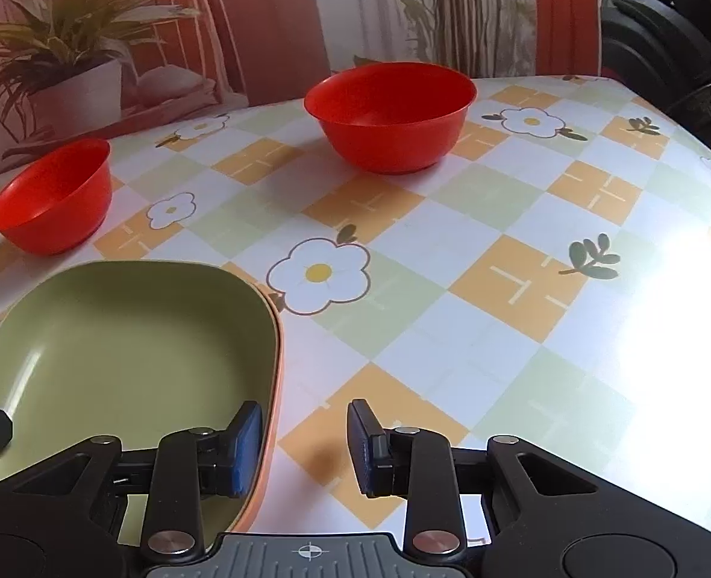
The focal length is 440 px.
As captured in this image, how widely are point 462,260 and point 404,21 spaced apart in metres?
0.41

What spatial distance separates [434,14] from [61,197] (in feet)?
1.58

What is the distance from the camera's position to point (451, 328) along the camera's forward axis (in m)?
0.21

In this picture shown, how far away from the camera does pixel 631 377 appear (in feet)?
0.59

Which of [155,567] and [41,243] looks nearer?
[155,567]

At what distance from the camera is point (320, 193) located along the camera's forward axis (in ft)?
0.98

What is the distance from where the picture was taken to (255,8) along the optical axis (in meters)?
0.46

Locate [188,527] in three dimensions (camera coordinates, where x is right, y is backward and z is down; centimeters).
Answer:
(-2.4, -5.7, 3.5)

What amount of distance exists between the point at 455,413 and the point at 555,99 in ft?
1.11

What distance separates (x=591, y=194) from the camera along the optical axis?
0.27 metres

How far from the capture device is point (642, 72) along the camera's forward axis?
543 mm

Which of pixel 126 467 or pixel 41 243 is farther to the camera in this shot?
pixel 41 243

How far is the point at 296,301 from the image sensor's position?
0.770ft

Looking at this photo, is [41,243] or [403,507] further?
[41,243]

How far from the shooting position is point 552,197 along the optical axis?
27.1 cm

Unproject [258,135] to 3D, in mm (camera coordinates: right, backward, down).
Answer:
(-84, -375, -137)

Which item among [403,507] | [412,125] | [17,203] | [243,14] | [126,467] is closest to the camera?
[126,467]

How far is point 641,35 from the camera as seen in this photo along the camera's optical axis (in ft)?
1.67

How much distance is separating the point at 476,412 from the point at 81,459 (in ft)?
0.50

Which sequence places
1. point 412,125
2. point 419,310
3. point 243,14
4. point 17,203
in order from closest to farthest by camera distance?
point 419,310, point 412,125, point 17,203, point 243,14

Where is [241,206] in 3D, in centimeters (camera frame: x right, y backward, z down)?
(-7.8, -30.1, -5.7)

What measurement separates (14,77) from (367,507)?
2.105 feet

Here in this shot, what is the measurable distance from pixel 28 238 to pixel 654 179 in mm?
462
